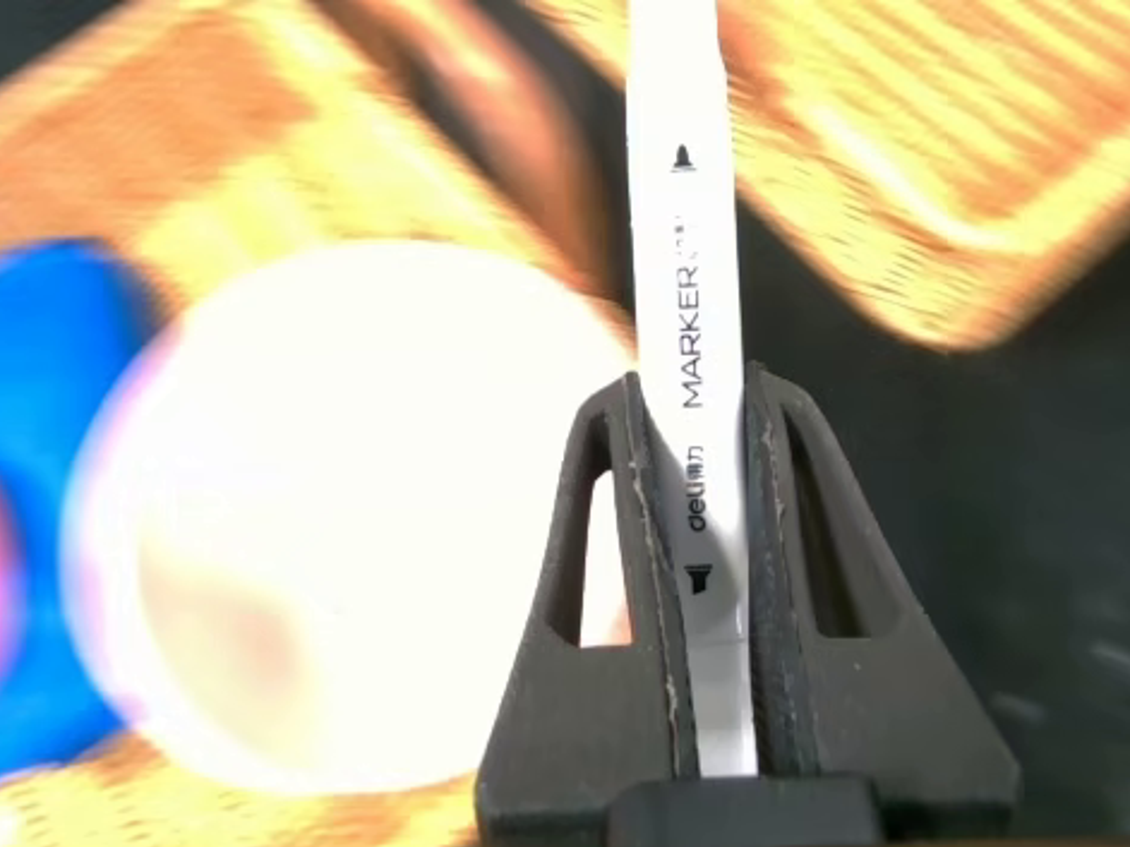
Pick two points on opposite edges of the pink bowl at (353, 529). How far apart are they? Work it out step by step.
True size ~ 15.1 cm
Edge pixels: (216, 778), (416, 243)
Apparent size = sqrt((416 - 216)**2 + (778 - 243)**2) = 571 px
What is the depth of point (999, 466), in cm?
27.2
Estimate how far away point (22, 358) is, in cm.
27.2
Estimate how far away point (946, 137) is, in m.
0.314
